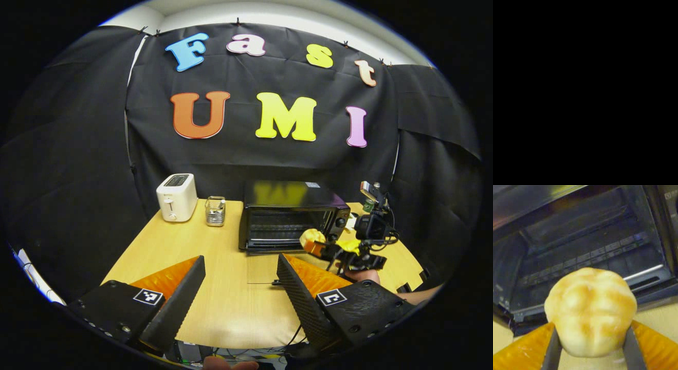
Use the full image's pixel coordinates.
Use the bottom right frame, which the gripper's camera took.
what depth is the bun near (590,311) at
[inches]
Its depth is about 5.3 inches.
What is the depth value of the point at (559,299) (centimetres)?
Close to 14.8 centimetres.
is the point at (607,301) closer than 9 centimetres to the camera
Nope.
